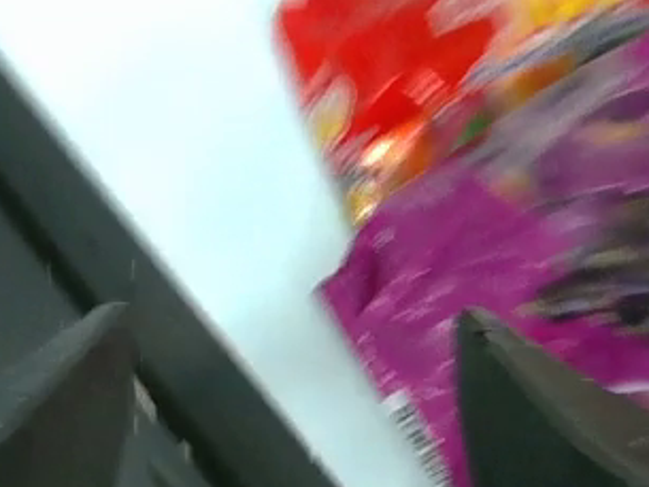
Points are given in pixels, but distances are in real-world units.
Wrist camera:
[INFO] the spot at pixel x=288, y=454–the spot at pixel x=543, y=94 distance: 15.8 cm
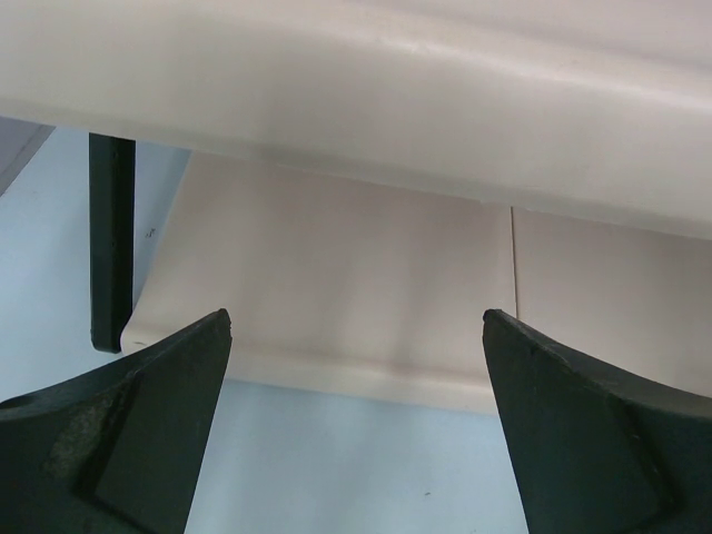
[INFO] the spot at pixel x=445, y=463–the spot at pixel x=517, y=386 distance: 15.8 cm
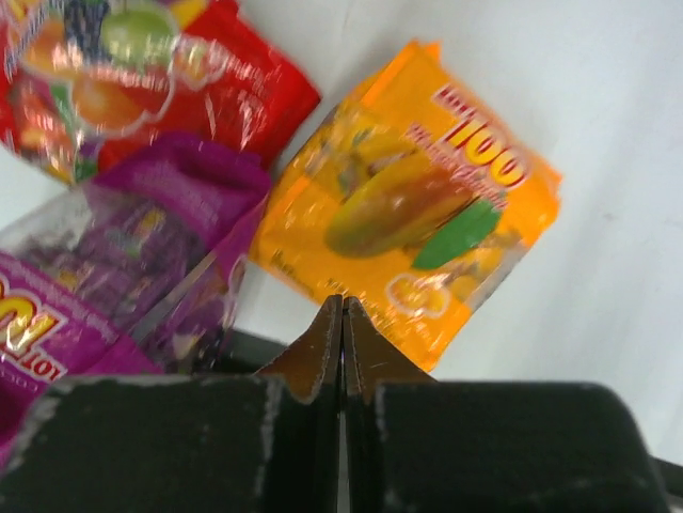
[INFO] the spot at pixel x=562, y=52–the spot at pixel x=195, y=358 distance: 31.4 cm
